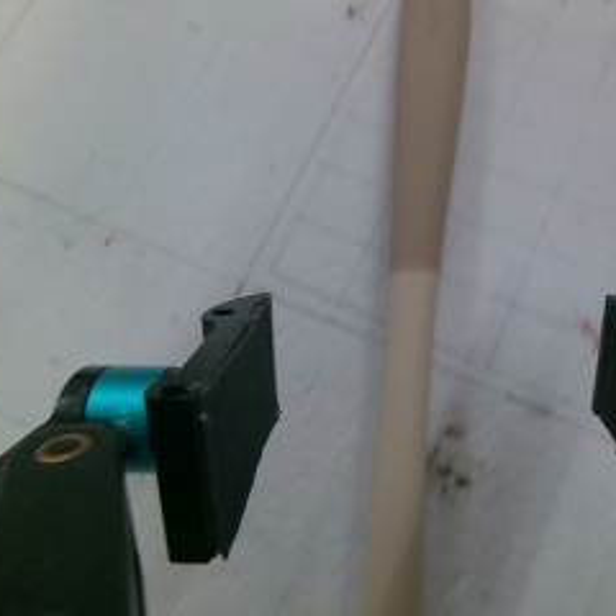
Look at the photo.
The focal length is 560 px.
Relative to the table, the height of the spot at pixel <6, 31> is 0.0 centimetres.
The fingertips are 4.8 centimetres off the table.
